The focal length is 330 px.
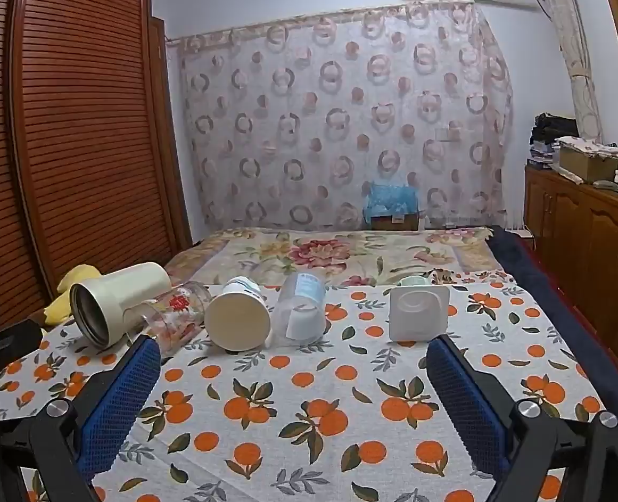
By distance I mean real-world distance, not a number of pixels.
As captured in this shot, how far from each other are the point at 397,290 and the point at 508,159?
2118 millimetres

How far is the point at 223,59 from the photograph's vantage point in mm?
2002

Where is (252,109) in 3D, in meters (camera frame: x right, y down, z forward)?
(-0.388, -0.984, 2.109)

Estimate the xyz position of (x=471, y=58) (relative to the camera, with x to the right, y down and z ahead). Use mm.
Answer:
(1075, -1244, 1678)

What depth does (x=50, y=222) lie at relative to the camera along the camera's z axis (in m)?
0.770

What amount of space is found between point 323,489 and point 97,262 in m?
1.104

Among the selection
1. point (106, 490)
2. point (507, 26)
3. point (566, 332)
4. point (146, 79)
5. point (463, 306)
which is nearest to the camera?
point (106, 490)

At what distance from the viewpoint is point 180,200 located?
2.256 meters

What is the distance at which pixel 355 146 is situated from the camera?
2086mm

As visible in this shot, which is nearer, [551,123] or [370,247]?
[370,247]

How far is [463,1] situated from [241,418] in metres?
2.466

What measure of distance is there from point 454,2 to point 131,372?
2.459 m

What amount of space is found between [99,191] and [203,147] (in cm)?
138.9

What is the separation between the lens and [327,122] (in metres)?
2.062

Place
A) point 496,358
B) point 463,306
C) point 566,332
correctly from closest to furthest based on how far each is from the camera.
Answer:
point 496,358, point 463,306, point 566,332

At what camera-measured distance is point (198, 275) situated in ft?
3.732

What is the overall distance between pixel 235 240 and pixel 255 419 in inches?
51.47

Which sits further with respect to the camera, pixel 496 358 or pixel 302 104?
pixel 302 104

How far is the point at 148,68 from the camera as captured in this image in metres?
1.171

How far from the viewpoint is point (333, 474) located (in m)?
0.193

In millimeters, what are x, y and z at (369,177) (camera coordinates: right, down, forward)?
(405, -493, 2137)

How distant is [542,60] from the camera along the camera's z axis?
155.0 centimetres

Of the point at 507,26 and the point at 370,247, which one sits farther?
the point at 507,26
